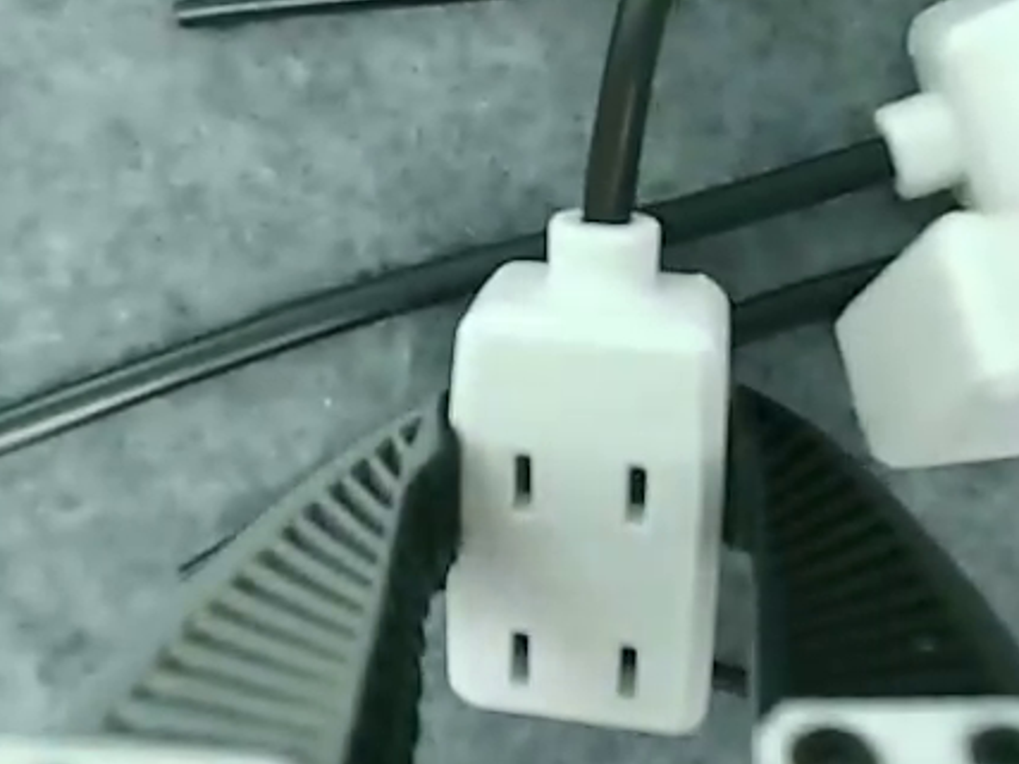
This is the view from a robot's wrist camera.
<question>Jaw opening for the white outlet block (cm)?</question>
<answer>2.7 centimetres</answer>
